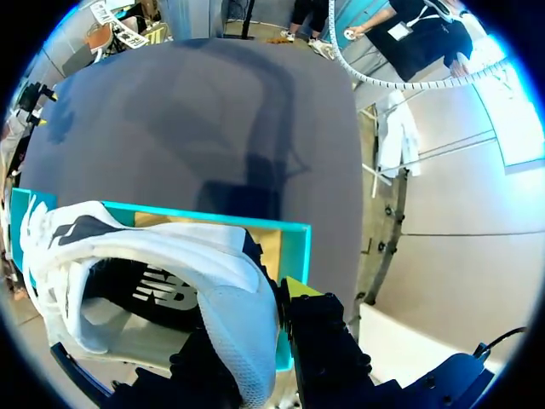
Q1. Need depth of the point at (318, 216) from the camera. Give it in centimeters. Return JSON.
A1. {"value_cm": 43.9}

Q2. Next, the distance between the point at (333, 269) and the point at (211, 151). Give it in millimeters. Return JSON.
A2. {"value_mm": 428}

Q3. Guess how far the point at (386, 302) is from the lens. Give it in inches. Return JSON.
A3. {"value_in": 43.1}

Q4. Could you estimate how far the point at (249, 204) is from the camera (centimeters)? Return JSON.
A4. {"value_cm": 40.5}

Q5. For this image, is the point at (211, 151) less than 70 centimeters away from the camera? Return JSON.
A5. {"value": true}

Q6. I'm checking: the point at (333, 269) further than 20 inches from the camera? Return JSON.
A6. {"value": false}

